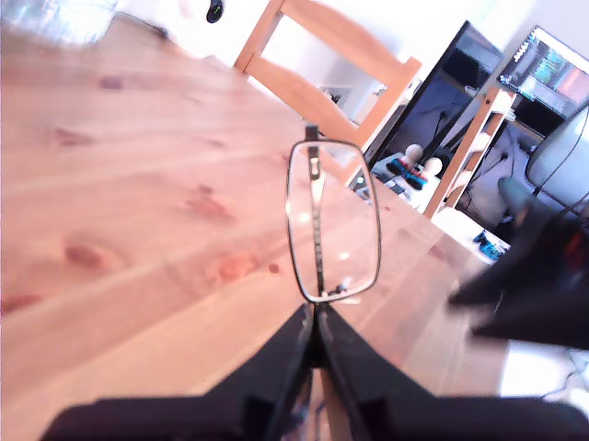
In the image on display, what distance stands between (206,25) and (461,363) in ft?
2.03

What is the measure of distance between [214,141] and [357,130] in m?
0.34

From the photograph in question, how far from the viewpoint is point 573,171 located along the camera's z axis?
2725mm

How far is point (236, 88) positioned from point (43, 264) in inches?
19.30

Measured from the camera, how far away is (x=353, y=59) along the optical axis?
0.75 metres

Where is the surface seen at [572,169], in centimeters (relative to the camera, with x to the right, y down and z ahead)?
(177.1, -36.6, 272.5)

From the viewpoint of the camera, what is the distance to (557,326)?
194mm

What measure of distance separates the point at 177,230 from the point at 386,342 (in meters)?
0.20

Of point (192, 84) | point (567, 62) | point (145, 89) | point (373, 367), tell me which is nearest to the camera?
point (373, 367)

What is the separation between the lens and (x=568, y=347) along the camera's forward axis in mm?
192

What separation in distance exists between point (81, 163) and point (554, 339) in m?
0.36

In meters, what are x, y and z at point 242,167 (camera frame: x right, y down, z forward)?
(-0.068, -0.067, 0.482)

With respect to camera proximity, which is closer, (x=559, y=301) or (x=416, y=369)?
(x=559, y=301)

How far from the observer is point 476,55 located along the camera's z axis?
3.09m

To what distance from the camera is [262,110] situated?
2.164 feet

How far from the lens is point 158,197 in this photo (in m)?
0.36

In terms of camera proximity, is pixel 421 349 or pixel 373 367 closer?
pixel 373 367

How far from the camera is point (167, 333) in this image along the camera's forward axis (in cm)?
26.4

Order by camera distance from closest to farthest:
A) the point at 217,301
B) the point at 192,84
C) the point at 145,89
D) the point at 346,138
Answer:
1. the point at 217,301
2. the point at 145,89
3. the point at 192,84
4. the point at 346,138

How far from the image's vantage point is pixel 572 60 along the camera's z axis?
2.86m

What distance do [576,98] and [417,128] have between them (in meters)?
1.09

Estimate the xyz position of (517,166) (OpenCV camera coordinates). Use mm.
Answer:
(1636, -445, 3160)

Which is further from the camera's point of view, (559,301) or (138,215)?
(138,215)
